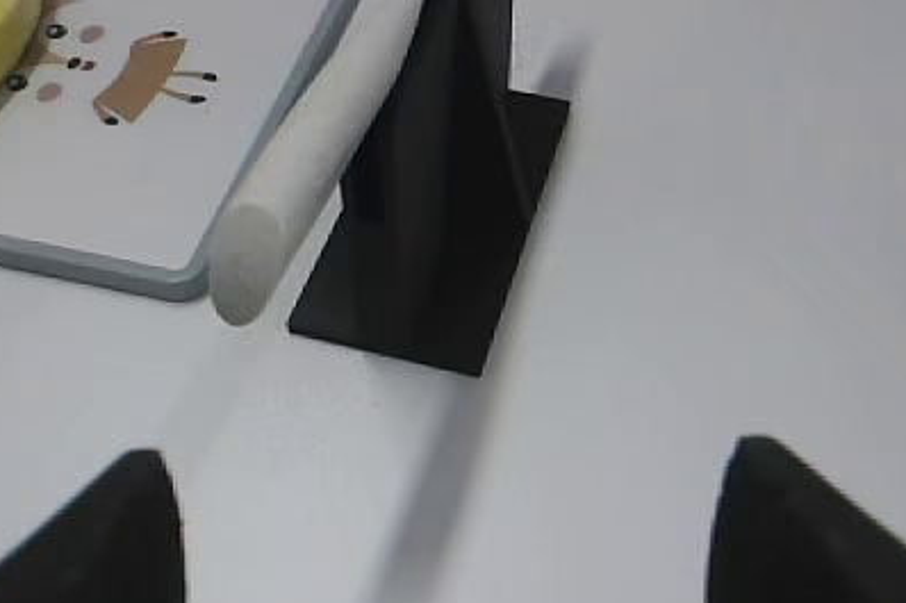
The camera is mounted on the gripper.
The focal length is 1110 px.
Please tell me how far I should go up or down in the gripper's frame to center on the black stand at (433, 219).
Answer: 7.0 cm down.
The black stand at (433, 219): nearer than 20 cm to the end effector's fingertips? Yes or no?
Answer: No.
